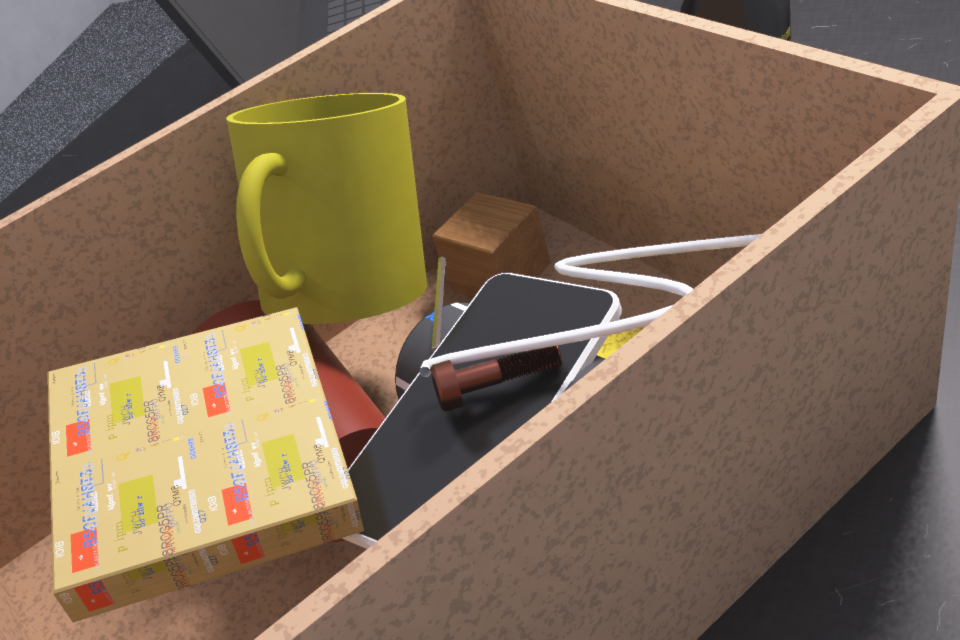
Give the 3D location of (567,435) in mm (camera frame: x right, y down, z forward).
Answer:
(25, 34, 276)

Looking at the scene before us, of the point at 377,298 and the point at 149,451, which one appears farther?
the point at 377,298

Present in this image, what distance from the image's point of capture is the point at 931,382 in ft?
1.419

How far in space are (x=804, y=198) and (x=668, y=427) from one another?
17.0 centimetres

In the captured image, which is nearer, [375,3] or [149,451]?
[149,451]

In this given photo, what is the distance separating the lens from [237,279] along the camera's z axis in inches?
20.82

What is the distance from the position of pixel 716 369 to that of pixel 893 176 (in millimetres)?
95

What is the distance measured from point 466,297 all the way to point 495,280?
159 millimetres

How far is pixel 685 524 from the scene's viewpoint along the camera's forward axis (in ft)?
1.129

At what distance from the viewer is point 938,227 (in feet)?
1.209

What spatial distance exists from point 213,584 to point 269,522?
165 mm

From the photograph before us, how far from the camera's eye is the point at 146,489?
343 mm

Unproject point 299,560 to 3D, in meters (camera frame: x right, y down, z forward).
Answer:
(-0.089, 0.119, 0.469)

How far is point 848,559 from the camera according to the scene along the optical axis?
0.402 metres

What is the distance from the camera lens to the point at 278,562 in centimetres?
47.2

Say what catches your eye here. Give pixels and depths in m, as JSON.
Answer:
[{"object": "cube", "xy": [491, 242], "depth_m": 0.543}, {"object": "mug", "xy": [329, 205], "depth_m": 0.438}]

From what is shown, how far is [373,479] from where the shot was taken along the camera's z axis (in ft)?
1.203

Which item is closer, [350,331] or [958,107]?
[958,107]
